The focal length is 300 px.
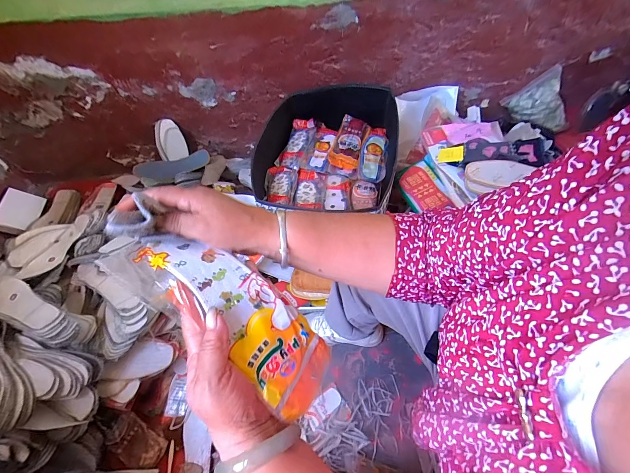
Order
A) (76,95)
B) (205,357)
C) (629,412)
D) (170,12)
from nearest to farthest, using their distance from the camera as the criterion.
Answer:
1. (629,412)
2. (205,357)
3. (170,12)
4. (76,95)

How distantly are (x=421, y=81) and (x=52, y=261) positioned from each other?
127.9cm

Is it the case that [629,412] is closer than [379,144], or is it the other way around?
[629,412]

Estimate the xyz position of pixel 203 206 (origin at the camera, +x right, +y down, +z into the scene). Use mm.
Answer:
(-106, -29, 286)

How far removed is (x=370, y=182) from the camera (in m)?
0.811

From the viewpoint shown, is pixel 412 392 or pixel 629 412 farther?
pixel 412 392

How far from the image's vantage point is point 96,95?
3.158ft

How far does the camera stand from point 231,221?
0.282 metres

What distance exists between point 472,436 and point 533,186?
199 mm

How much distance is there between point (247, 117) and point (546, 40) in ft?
3.555

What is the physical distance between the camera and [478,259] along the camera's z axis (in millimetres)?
277

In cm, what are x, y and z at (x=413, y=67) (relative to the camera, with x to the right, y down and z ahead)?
(34.3, -58.9, 105.0)

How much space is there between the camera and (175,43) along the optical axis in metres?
0.890

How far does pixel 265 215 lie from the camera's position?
12.16 inches

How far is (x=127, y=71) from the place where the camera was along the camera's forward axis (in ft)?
3.041

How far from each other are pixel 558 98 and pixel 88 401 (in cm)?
175.0

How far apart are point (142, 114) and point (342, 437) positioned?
1143mm

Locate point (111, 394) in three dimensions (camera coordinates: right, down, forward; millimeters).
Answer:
(-438, 338, 645)

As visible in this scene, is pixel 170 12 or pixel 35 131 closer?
pixel 170 12

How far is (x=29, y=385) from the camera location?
1.853 ft

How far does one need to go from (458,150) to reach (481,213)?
1.503 feet

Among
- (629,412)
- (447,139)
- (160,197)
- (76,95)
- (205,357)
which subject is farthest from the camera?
(76,95)

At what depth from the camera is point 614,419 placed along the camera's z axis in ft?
0.538
